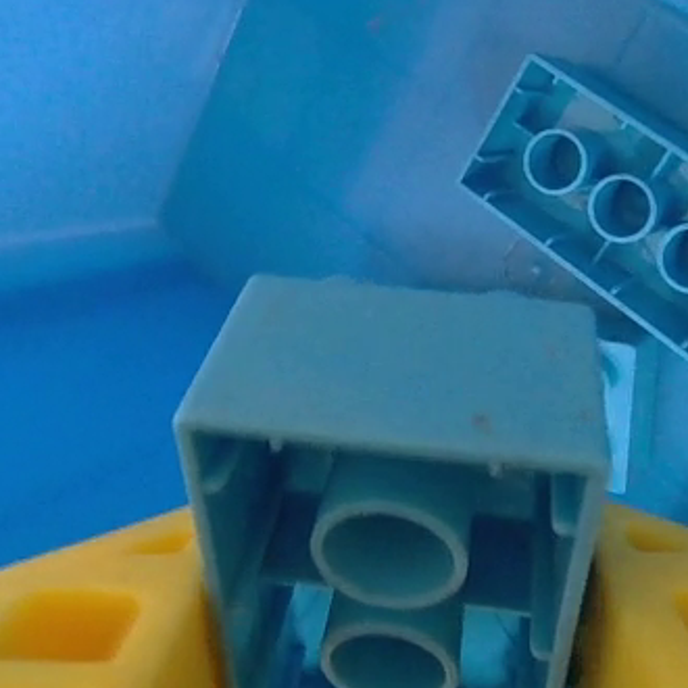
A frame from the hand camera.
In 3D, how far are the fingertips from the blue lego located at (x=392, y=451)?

1.4 in.

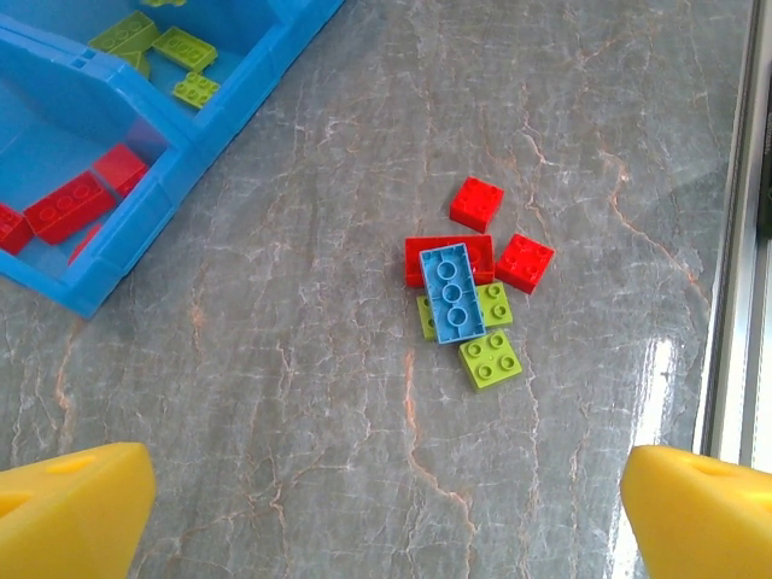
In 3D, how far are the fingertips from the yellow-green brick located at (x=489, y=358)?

9.1 in.

